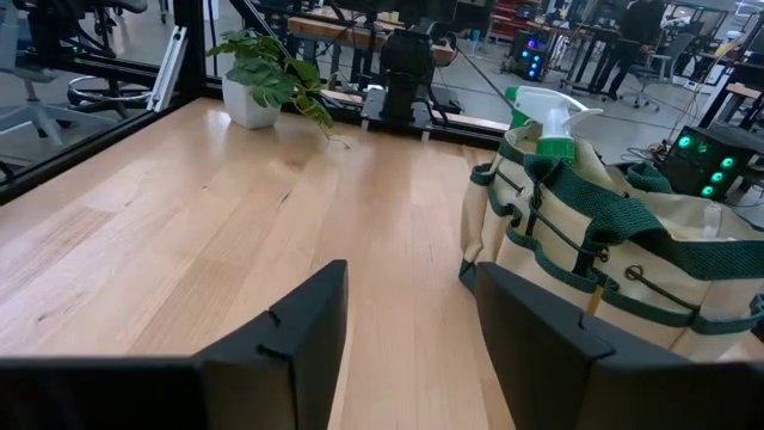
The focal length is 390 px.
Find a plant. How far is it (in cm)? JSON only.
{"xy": [282, 83], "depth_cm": 51.7}
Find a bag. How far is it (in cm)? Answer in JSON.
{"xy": [642, 252], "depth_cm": 20.7}
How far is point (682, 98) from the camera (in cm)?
415.0
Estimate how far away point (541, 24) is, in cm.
452.7
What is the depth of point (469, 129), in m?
0.71
